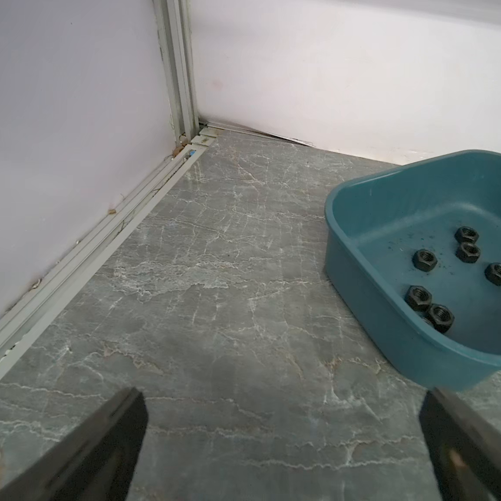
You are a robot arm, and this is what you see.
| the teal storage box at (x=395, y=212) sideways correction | 12 cm right |
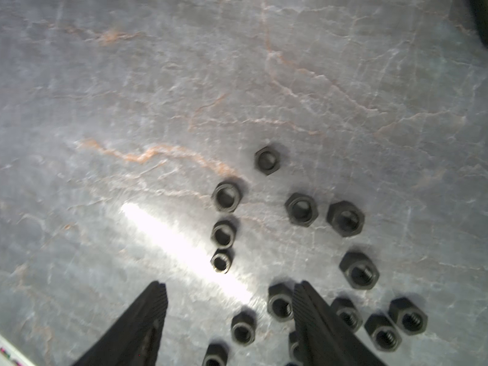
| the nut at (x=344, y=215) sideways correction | 9 cm right |
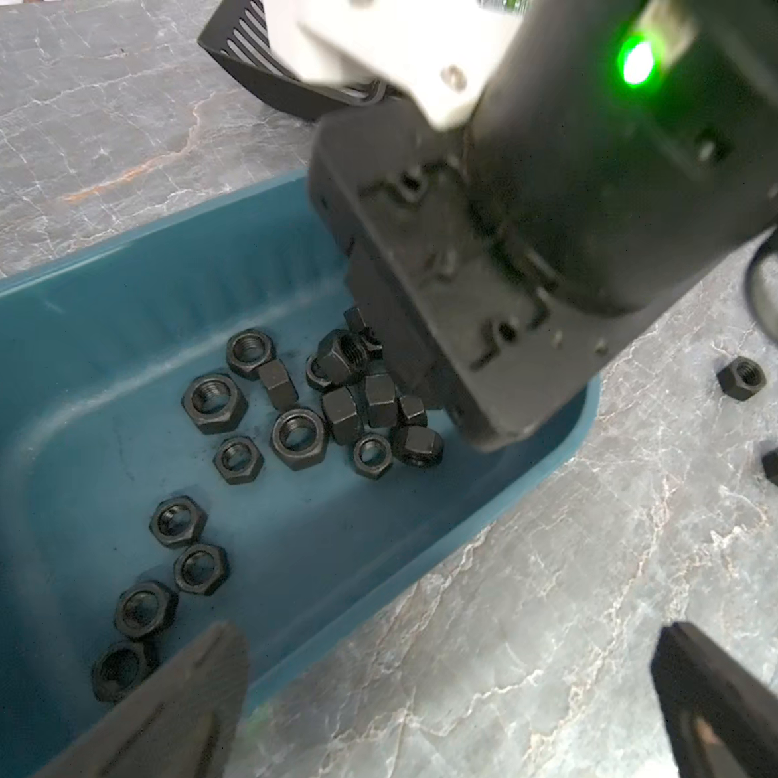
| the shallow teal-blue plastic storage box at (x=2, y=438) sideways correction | 18 cm left |
